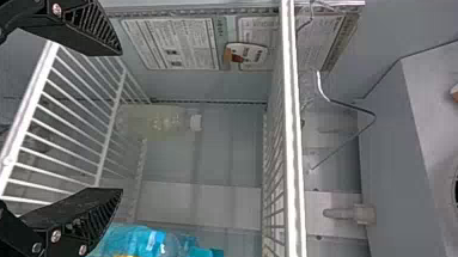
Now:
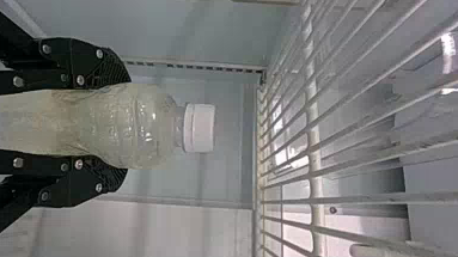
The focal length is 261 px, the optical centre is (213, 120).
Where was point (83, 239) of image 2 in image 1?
[162, 204]
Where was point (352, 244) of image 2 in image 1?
[324, 209]
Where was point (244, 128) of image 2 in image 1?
[256, 139]
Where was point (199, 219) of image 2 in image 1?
[228, 193]
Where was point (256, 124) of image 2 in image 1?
[263, 134]
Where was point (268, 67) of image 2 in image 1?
[267, 100]
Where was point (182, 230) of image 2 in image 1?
[219, 199]
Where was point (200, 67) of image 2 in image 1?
[227, 102]
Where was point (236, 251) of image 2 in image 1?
[251, 212]
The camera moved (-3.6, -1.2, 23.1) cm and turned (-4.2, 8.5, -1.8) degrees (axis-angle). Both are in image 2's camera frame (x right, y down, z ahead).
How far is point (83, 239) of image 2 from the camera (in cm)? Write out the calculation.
Match in image 1: (162, 204)
Lens distortion: small
Corrected for the turn = (162, 204) rotated by (4.2, -8.5, 1.8) degrees = (119, 184)
Shift in y = 184 - 239 = -55 px
Pixels from centre = 184 - 120 = 64 px
Depth = (focal length * move down - pixels from centre * move ahead) / shift = (261 * (-1.2) - 64 * 23.1) / (-55) = (-313.2 - 1478.4) / (-55) = -1791.6 / (-55) = 32.6 cm
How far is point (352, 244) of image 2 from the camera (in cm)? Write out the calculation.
Match in image 1: (324, 209)
Lens distortion: small
Corrected for the turn = (324, 209) rotated by (4.2, -8.5, 1.8) degrees = (277, 187)
Shift in x = 277 - 352 = -75 px
Pixels from centre = 277 - 213 = 64 px
Depth = (focal length * move right - pixels from centre * move ahead) / shift = (261 * (-3.6) - 64 * 23.1) / (-75) = (-939.6 - 1478.4) / (-75) = -2418 / (-75) = 32.2 cm
